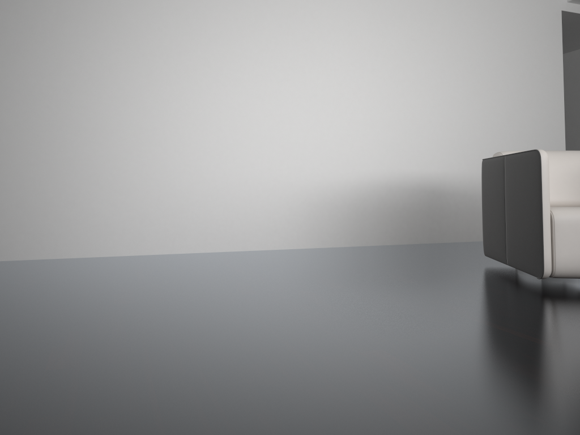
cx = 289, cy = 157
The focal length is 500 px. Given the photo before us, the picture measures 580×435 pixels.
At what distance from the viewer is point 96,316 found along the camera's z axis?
1.81 meters

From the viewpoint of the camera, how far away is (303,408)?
1060 millimetres

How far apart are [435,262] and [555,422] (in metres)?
2.22

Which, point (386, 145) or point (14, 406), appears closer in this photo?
point (14, 406)

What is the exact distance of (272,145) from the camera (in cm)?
384

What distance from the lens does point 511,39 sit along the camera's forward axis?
4752mm

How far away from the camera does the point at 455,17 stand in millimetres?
4530

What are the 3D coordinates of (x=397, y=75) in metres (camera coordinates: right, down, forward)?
(0.92, -0.71, 4.28)

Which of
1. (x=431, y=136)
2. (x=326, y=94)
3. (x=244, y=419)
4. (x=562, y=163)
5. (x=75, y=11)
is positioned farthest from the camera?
(x=431, y=136)

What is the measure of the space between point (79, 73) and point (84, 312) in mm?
2012

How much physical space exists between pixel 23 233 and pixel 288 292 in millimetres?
1968

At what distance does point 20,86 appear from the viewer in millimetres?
3256

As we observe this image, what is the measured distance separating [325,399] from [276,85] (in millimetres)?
2988

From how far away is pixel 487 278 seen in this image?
8.60ft

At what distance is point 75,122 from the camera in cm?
336

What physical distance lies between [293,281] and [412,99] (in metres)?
2.37

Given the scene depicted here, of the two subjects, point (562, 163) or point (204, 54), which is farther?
point (204, 54)

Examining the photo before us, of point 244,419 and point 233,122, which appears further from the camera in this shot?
point 233,122

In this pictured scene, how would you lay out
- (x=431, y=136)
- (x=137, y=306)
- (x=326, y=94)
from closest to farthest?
(x=137, y=306)
(x=326, y=94)
(x=431, y=136)

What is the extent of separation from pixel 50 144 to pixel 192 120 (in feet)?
3.15

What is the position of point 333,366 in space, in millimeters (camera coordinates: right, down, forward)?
(116, 550, 1315)

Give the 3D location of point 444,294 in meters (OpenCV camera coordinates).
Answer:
(0.68, 0.61, 2.21)

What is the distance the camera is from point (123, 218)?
135 inches
